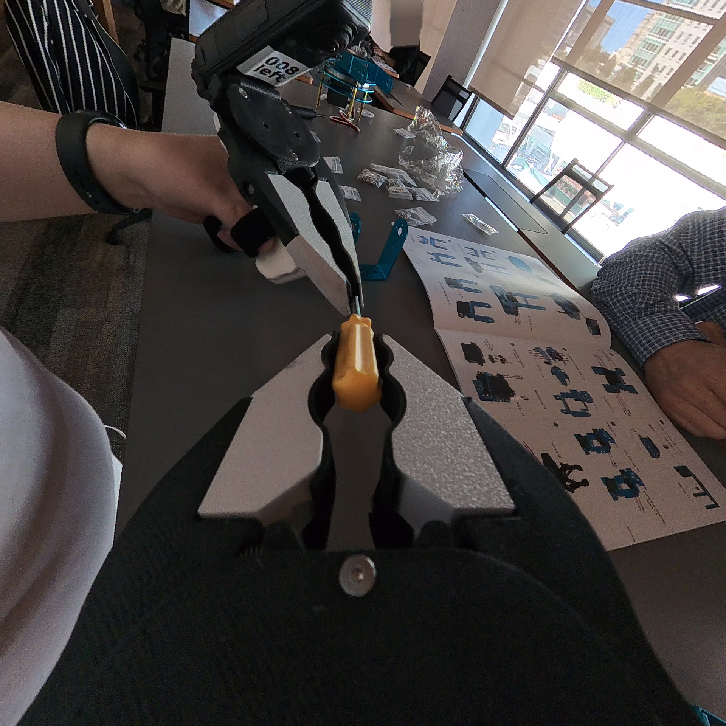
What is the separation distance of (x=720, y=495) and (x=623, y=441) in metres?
0.110

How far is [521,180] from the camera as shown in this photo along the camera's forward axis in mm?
3977

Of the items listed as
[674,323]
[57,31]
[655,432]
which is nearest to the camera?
[655,432]

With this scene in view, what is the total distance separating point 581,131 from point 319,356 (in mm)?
4698

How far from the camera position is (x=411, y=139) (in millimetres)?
733

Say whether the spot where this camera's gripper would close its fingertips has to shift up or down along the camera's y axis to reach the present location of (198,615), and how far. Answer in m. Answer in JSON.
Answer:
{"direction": "down", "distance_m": 0.051}

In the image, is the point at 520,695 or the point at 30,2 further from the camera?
the point at 30,2

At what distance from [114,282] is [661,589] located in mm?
2008

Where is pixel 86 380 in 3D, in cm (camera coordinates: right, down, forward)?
(-108.3, 6.7, 119.1)

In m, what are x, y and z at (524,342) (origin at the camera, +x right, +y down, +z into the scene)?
(0.187, -0.024, 0.353)

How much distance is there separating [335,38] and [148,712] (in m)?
0.258

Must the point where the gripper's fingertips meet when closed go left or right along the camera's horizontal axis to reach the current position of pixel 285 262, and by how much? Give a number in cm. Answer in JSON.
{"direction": "left", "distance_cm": 5.4}

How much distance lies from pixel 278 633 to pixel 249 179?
20.8 centimetres

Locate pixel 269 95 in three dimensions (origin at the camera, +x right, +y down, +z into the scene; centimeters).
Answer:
(-6.4, -18.3, 20.8)

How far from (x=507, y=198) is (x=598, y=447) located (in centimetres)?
63.8

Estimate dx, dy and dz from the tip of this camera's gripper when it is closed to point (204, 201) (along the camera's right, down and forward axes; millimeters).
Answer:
(-115, -106, 72)

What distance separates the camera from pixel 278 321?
0.252 meters

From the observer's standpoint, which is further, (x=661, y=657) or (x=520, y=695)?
(x=661, y=657)

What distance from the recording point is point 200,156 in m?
0.216

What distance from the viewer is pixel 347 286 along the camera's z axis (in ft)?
0.711

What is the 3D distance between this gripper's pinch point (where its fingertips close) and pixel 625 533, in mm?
266

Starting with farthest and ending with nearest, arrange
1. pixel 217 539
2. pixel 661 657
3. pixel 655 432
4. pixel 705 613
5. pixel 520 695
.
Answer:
pixel 655 432 > pixel 705 613 > pixel 661 657 > pixel 217 539 > pixel 520 695

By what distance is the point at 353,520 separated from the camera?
17.8 cm

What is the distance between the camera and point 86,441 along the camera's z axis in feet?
0.669

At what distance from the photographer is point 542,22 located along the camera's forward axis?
338.9 cm

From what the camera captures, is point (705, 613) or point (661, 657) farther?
point (705, 613)

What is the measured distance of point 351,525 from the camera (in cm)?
17.6
